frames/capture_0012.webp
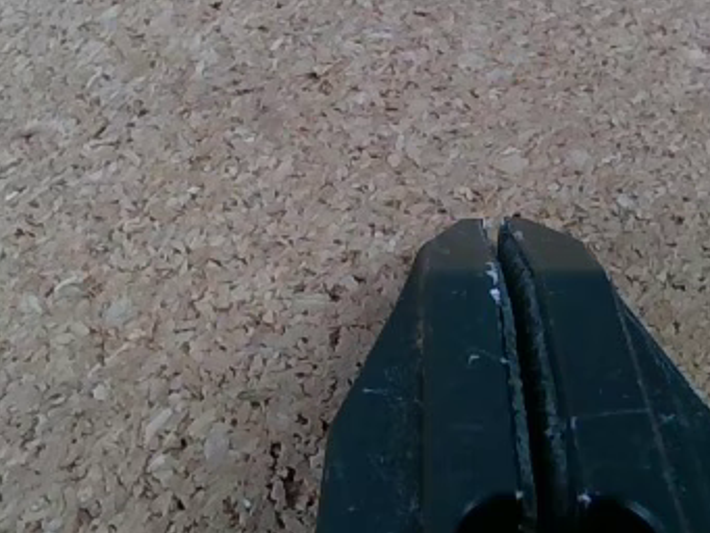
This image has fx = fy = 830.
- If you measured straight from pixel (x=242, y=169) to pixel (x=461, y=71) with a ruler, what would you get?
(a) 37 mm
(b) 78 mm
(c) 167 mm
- a
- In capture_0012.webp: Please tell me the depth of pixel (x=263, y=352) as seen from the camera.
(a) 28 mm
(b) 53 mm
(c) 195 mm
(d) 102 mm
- d
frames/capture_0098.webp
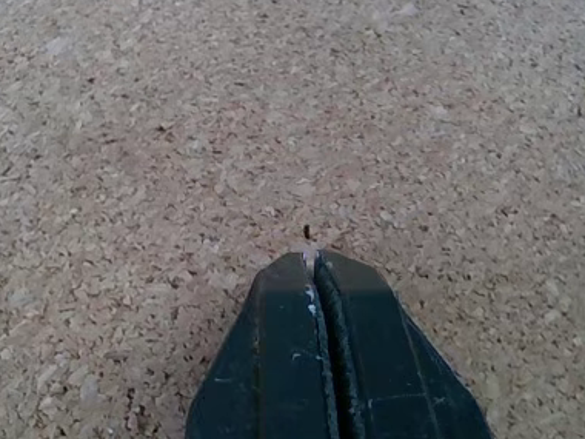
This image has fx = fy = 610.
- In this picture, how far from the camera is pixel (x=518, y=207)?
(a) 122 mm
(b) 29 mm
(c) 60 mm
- a
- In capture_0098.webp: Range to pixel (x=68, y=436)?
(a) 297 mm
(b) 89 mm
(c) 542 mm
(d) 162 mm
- b
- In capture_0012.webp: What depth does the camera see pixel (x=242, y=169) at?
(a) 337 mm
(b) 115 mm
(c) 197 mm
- b
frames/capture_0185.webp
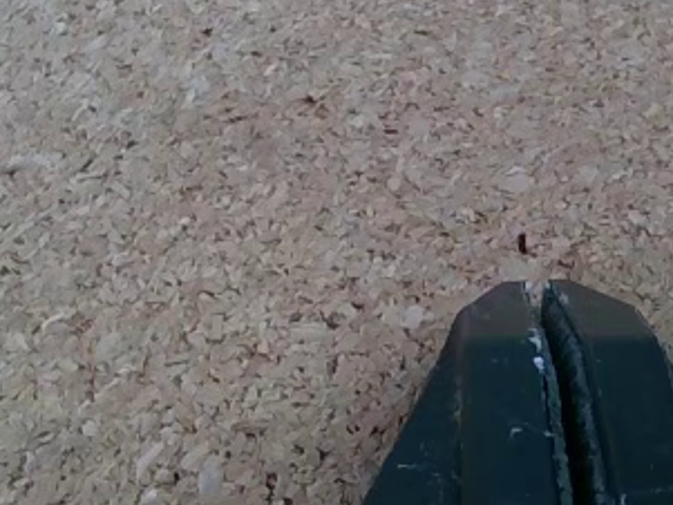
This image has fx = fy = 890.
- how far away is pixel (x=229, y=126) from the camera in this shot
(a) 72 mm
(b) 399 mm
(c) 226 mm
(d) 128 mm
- d
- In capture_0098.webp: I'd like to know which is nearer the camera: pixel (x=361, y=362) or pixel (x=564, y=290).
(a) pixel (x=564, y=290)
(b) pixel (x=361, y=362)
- b
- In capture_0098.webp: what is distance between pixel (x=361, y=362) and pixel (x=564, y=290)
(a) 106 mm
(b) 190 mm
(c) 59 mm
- c
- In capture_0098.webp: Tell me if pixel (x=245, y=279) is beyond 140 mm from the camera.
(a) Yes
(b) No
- b
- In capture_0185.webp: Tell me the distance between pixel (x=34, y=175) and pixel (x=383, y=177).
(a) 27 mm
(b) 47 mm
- b
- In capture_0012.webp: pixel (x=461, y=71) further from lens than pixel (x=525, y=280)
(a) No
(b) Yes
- b
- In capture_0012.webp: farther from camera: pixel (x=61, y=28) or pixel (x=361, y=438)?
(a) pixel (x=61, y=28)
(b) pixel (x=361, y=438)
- a
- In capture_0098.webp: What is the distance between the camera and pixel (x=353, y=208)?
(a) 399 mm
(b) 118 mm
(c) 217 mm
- b
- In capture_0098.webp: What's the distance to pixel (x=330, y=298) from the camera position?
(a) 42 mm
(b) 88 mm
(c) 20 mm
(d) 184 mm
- b
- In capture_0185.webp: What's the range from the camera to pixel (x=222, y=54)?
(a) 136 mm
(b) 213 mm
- a
